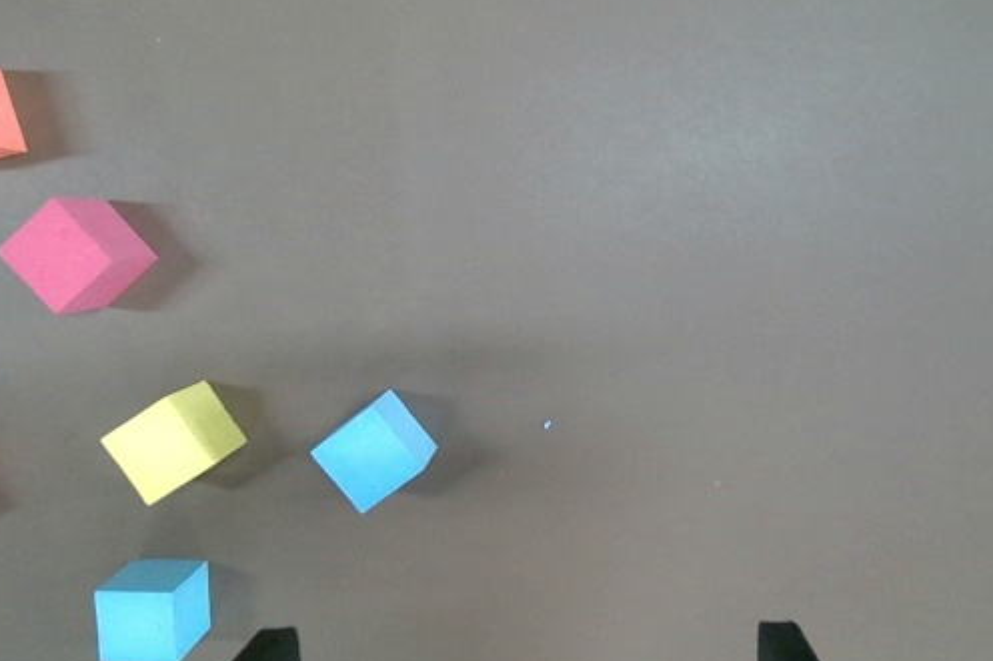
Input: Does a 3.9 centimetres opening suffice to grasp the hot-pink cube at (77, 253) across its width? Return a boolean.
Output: false
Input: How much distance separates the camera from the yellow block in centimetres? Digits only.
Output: 56.2
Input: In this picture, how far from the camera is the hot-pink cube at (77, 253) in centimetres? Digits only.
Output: 54.2
